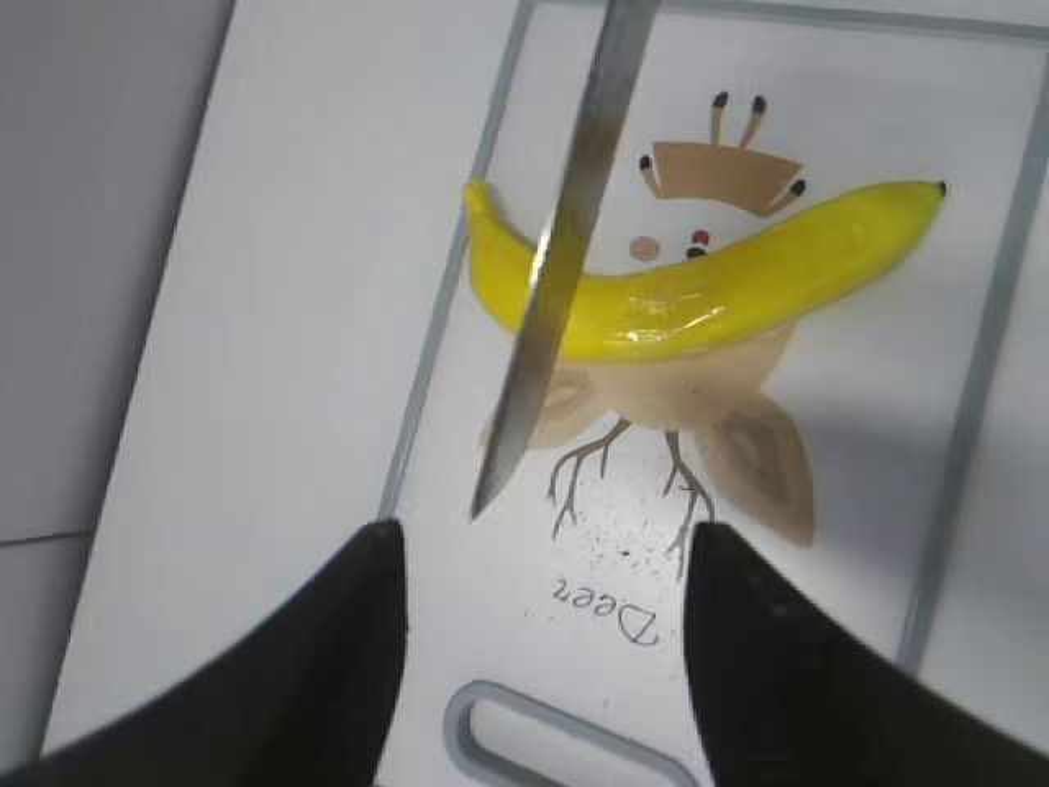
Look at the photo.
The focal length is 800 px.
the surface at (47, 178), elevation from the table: 2.7 inches.
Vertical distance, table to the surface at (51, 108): 2.9 inches.
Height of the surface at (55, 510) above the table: 0.9 inches.
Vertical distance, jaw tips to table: 8.5 inches.
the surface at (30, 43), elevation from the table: 3.6 inches.
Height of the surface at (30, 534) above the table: 1.3 inches.
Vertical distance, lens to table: 13.1 inches.
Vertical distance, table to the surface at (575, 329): 1.4 inches.
